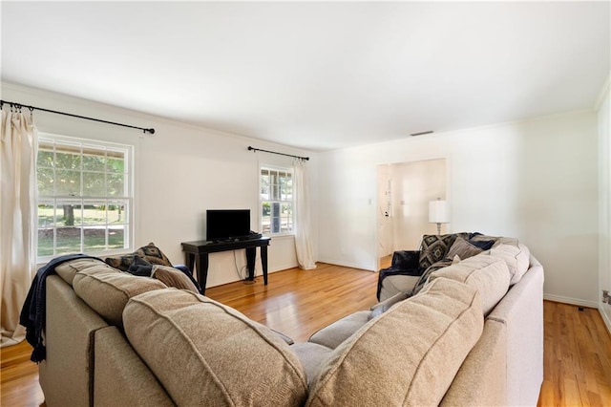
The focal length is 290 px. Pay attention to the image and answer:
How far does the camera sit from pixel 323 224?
20.3ft

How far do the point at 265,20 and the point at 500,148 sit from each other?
3750mm

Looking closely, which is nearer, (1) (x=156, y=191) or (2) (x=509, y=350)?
(2) (x=509, y=350)

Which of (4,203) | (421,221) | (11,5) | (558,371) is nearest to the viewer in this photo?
(11,5)

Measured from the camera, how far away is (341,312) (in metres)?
3.28

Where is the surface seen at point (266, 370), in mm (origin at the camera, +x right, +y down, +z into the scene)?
(-78, 334, 578)

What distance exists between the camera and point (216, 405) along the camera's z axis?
1.66 ft

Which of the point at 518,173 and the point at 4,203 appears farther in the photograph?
the point at 518,173

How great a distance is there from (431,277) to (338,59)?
183 centimetres

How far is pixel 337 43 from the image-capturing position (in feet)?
6.77

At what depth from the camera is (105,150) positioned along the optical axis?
11.3 feet

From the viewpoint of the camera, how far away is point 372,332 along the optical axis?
0.66 m

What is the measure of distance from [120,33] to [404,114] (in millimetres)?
2989

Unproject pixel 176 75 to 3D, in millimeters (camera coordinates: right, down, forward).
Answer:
(-1148, -1131, 2557)

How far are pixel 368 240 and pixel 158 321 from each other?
4963 mm

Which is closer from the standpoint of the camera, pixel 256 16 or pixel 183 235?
pixel 256 16

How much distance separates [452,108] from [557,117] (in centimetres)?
147

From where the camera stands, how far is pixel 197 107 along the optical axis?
3361 millimetres

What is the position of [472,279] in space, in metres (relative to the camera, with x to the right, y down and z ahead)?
(0.65, 0.30, 1.12)

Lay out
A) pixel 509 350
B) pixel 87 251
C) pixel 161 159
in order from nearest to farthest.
pixel 509 350 < pixel 87 251 < pixel 161 159

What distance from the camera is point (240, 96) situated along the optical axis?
3.02 m

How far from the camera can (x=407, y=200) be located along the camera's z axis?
6.86 m

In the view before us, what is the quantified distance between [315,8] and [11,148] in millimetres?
3037
